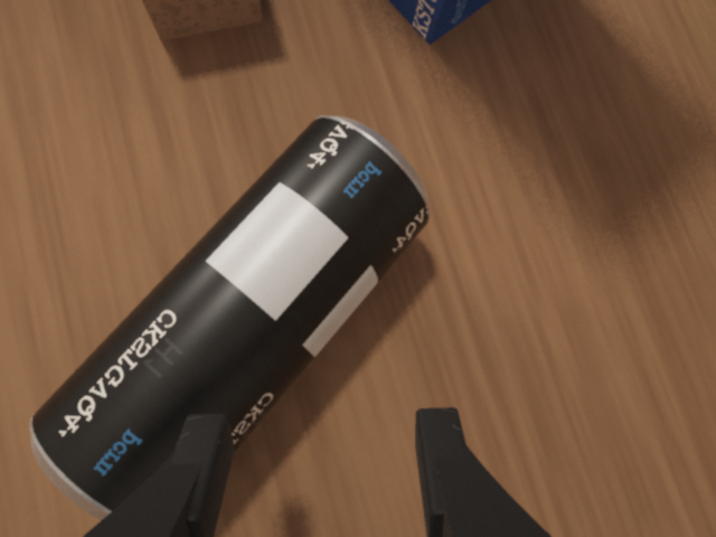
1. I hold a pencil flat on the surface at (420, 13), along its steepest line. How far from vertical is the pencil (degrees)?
0
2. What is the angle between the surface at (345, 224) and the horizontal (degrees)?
21
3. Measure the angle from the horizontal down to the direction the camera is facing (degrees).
77
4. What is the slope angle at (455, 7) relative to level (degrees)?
90
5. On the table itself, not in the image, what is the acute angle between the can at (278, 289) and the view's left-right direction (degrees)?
50
